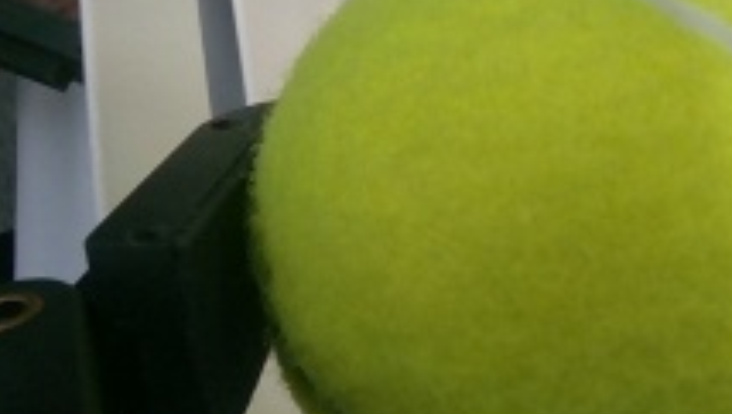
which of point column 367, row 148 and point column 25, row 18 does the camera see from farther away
Point column 25, row 18.
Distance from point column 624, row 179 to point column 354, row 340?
28 mm.
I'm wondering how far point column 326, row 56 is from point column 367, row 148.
13 mm.
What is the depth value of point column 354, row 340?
69 mm.
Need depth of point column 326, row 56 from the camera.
76 mm.
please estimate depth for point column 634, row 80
60 mm.
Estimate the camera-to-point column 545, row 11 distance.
65 mm.
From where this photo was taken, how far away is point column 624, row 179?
60 mm.
